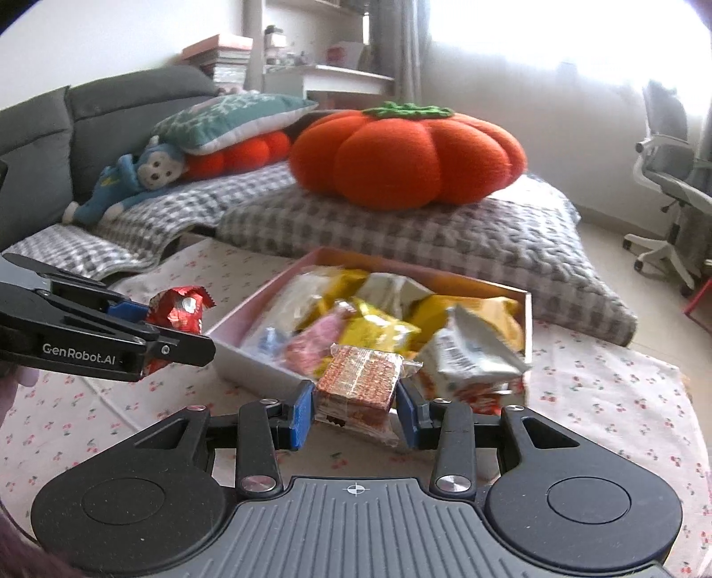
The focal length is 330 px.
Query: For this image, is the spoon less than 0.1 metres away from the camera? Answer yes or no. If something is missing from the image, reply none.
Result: none
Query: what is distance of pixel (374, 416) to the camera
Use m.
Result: Pixel (374, 416) sits about 0.126 metres away.
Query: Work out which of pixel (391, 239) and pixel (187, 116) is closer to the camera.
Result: Should be pixel (391, 239).
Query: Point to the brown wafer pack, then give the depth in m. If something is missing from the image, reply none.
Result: (356, 383), 0.133 metres
